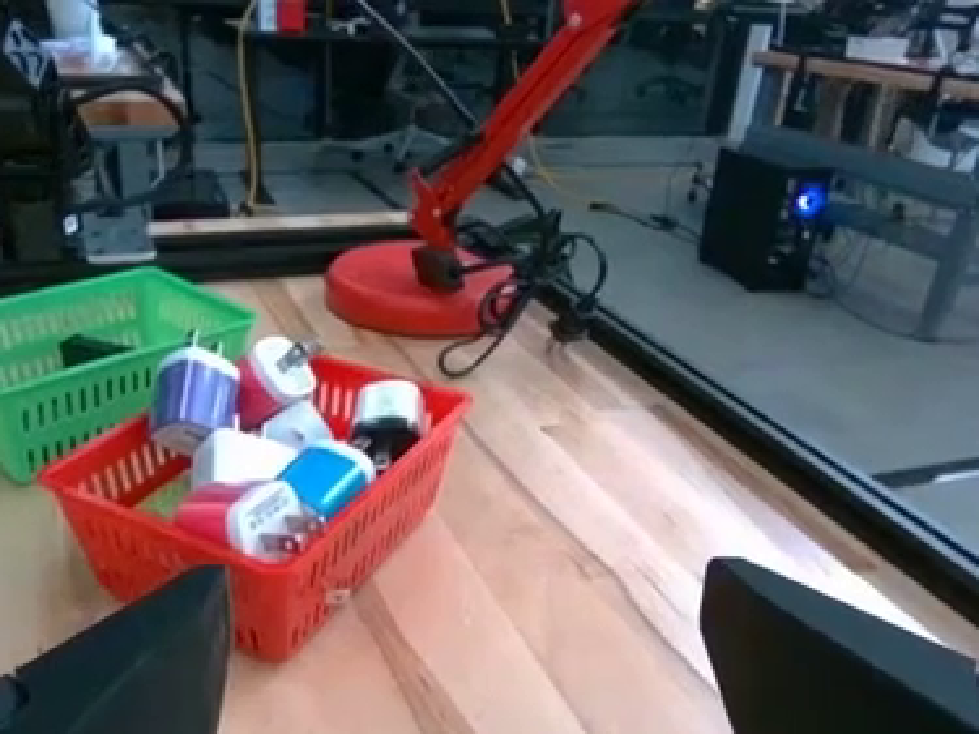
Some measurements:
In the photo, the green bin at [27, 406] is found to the left of the gripper.
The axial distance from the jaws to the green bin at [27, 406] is 271 mm.
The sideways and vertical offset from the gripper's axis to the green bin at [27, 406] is 184 mm left and 52 mm down.
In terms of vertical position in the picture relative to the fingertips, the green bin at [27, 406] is further up.
